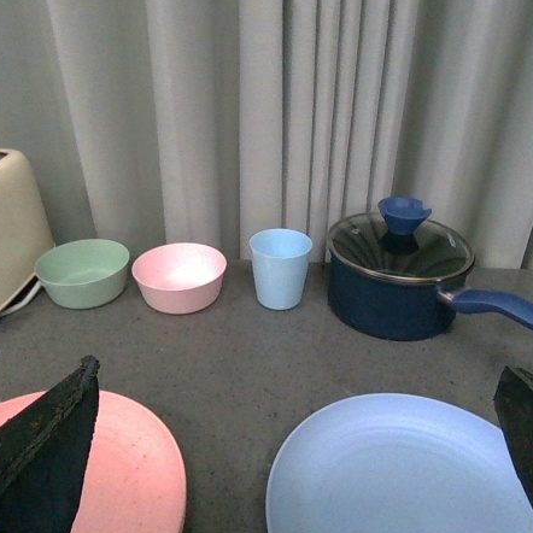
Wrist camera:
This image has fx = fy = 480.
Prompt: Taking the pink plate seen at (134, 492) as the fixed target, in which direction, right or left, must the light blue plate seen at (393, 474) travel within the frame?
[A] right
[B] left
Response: B

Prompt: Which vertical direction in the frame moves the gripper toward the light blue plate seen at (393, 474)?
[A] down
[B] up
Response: A

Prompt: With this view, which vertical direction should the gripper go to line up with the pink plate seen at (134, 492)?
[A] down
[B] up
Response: A

